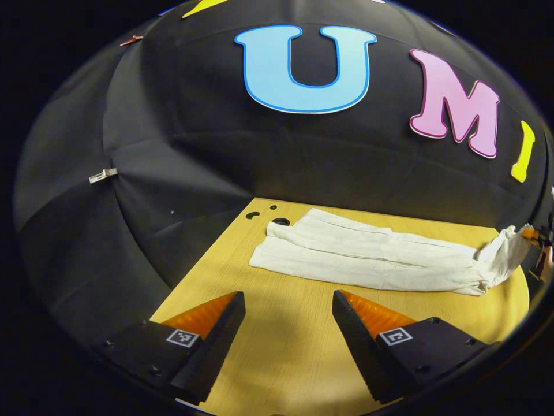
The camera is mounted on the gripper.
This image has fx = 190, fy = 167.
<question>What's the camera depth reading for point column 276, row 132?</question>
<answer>17.6 inches</answer>
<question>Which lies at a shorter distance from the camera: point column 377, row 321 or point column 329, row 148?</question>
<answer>point column 377, row 321</answer>
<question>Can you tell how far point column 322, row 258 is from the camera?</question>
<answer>16.2 inches</answer>
